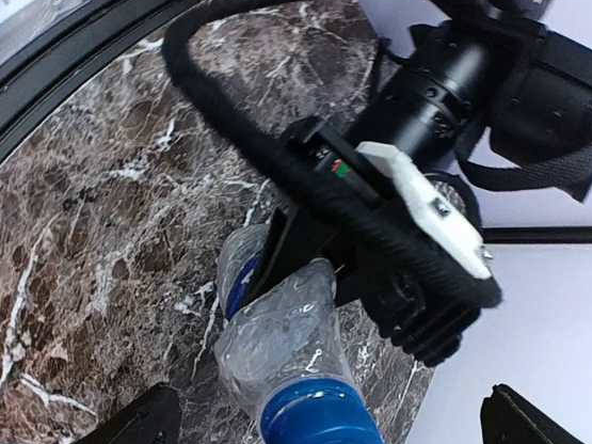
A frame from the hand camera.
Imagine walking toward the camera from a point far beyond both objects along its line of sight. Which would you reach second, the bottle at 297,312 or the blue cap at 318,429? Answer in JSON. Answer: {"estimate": "the blue cap"}
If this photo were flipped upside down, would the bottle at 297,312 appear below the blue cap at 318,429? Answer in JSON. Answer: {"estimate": "yes"}
